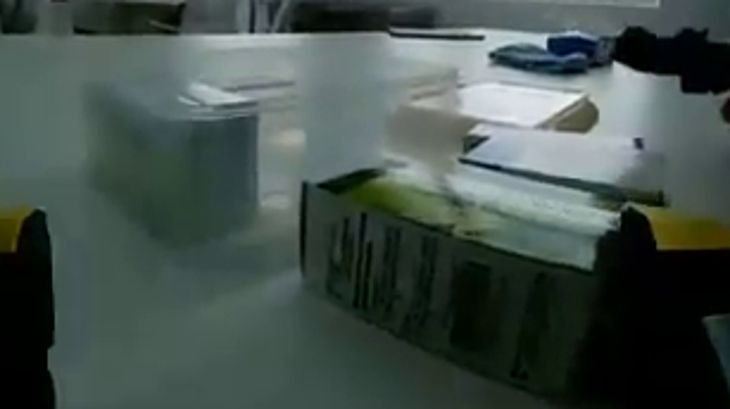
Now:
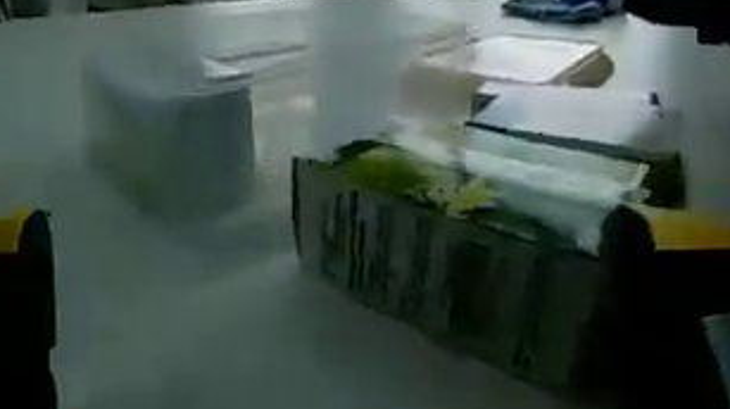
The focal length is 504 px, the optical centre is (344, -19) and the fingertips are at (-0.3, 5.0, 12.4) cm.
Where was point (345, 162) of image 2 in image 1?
[351, 189]
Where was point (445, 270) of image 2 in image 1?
[449, 290]
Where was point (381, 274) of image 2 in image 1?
[386, 295]
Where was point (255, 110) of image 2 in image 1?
[260, 138]
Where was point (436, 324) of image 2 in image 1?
[437, 343]
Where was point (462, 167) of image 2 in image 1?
[461, 196]
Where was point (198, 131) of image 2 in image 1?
[208, 155]
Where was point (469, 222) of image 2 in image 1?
[472, 242]
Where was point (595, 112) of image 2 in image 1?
[582, 154]
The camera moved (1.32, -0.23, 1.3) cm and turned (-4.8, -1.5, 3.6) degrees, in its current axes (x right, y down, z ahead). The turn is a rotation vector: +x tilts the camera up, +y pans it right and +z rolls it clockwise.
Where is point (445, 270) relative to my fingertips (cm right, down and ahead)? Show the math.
Same point in image 1: (449, 290)
Lens distortion: too large to triangulate
Estimated depth ≈ 13.6 cm
Right of the camera ≈ 3.1 cm
Down from the camera ≈ 9.0 cm
From the fingertips = (right, down, depth) − fingertips = (3.1, 9.0, 13.6) − (-0.3, 5.0, 12.4) = (3.4, 4.0, 1.2) cm
Would the fingertips close on that exact spot? no
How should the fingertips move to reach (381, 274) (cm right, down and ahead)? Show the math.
Same point in image 1: (386, 295)
Lens distortion: too large to triangulate
Estimated depth ≈ 15.6 cm
Right of the camera ≈ 1.3 cm
Down from the camera ≈ 10.3 cm
From the fingertips = (right, down, depth) − fingertips = (1.3, 10.3, 15.6) − (-0.3, 5.0, 12.4) = (1.6, 5.3, 3.2) cm
Would the fingertips close on that exact spot? no
